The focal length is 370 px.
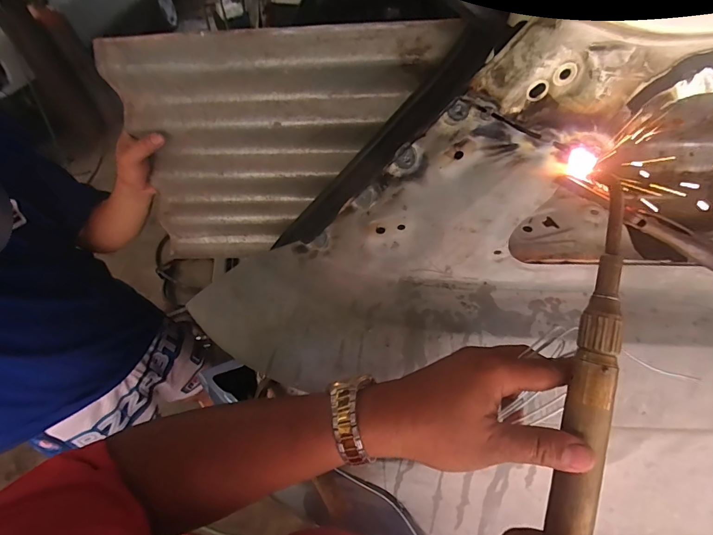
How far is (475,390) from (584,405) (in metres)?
0.075

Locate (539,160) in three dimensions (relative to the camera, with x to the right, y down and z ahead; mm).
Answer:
(161, -94, 325)

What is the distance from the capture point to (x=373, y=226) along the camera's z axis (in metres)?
0.388

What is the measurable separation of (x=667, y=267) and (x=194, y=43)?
581mm

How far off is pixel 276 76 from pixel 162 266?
166.2 cm

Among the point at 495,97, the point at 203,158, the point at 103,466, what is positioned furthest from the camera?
the point at 203,158

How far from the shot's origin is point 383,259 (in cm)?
40.4

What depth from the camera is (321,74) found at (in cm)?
44.1

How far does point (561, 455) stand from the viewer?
241mm

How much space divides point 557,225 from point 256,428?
39.5 cm

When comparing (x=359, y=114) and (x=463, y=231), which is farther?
(x=359, y=114)

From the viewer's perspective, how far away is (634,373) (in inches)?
14.91

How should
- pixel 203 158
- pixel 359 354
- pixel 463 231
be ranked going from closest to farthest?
pixel 463 231
pixel 359 354
pixel 203 158

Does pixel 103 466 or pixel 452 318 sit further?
pixel 452 318

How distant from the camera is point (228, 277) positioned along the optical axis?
471 millimetres

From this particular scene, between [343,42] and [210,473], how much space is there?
0.443 meters

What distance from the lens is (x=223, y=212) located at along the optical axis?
23.65 inches

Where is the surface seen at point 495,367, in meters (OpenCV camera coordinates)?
(0.103, 0.074, 0.271)

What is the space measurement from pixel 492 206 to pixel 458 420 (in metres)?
0.198

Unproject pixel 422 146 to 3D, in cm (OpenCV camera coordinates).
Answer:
(6.4, -11.7, 35.7)

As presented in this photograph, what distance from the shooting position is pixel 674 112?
413 millimetres

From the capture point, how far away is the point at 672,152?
45.4 cm

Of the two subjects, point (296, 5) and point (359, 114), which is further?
point (296, 5)
